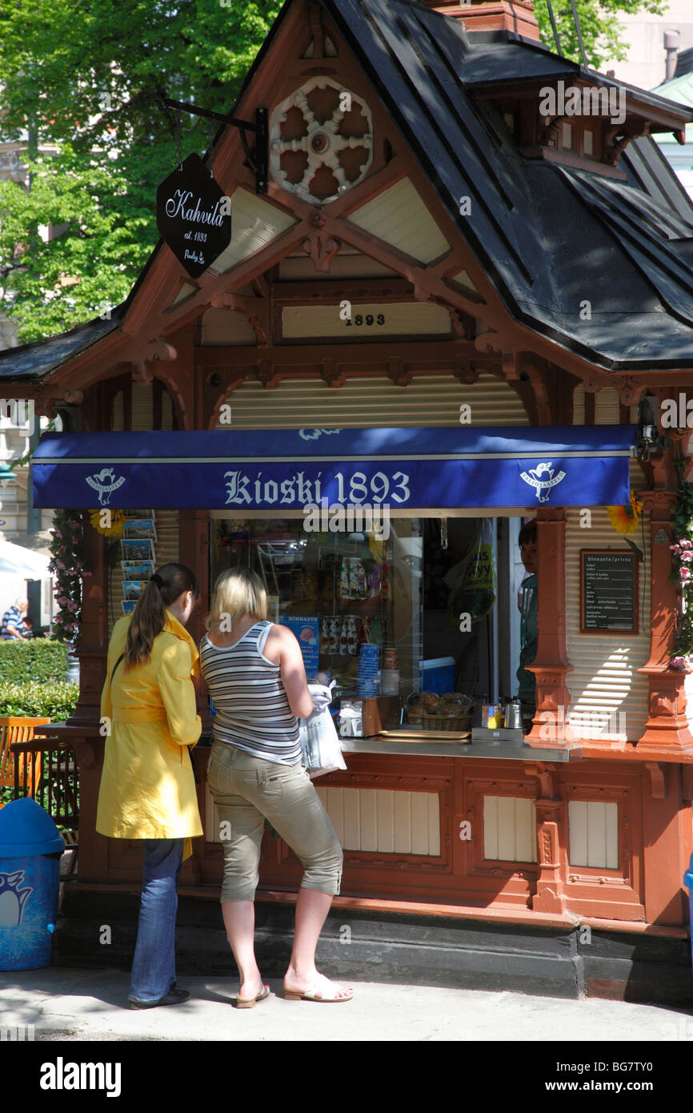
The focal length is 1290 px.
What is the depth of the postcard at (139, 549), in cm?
745.7
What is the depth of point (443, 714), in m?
7.289
